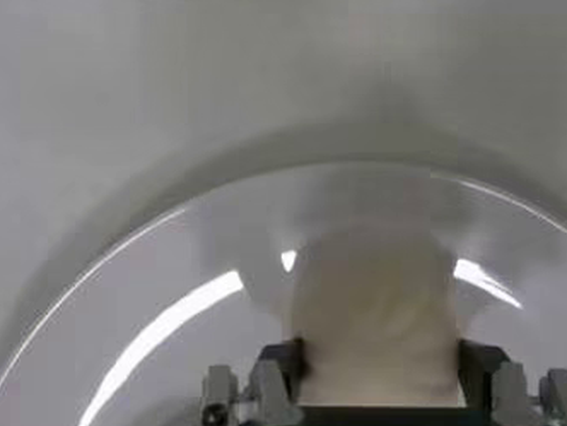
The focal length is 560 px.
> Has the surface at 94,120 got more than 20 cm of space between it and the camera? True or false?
True
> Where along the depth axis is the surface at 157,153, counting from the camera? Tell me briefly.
The surface at 157,153 appears at a camera distance of 0.250 m.
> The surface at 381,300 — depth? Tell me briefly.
The surface at 381,300 sits 0.222 m from the camera.
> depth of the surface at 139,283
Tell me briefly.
From the viewpoint of this photo, the surface at 139,283 is 0.228 m away.
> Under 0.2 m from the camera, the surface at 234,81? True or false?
False
